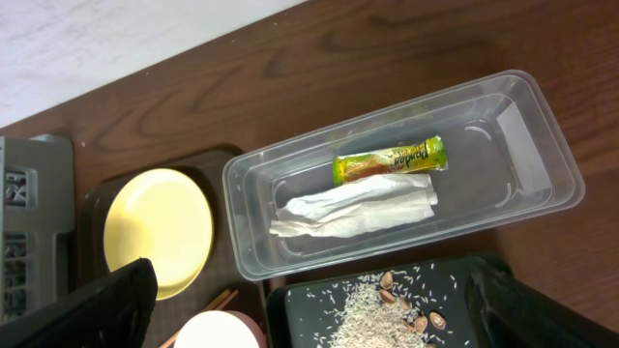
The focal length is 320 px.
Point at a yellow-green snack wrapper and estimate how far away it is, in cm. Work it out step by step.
Position in the image: (422, 156)
Edges: (334, 168), (445, 151)
Size in pixels = √((445 - 334)² + (168 - 151)²) = 112 px
Actual size ≈ 12.9 cm
Distance from the camera = focal length · actual size / size in pixels = 320 · 12.9 / 112 = 36.9 cm
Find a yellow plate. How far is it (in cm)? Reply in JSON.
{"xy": [160, 220], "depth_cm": 47.2}
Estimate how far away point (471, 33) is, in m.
0.396
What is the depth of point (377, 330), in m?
0.366
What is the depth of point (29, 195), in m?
0.461
